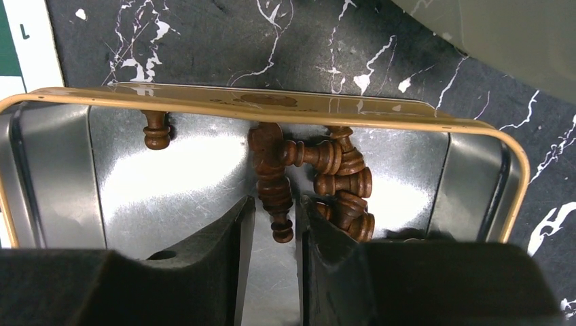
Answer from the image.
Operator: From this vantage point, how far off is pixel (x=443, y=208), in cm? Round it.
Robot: 16 cm
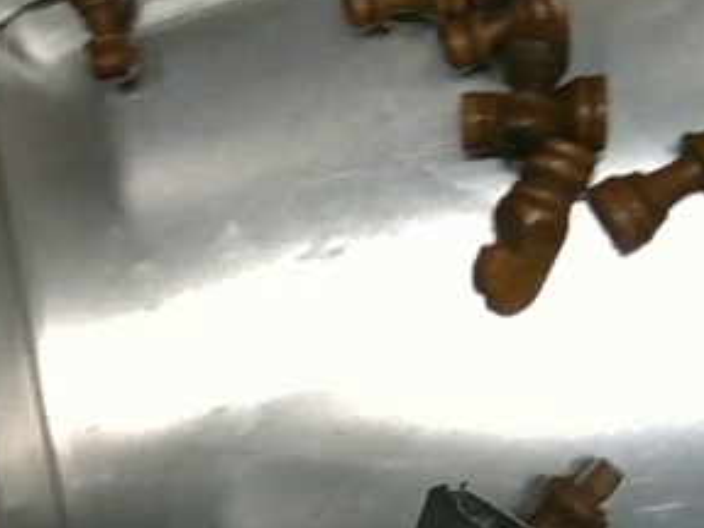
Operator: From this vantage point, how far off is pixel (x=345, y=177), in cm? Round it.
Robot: 26 cm
